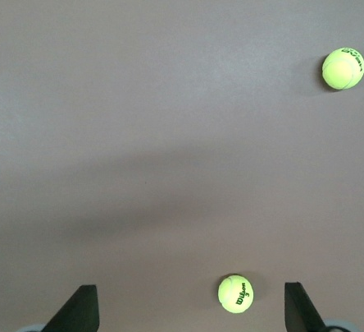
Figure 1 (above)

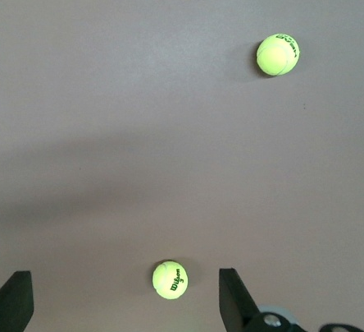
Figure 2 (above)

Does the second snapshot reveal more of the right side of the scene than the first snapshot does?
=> yes
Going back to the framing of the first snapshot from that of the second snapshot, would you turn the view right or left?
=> left
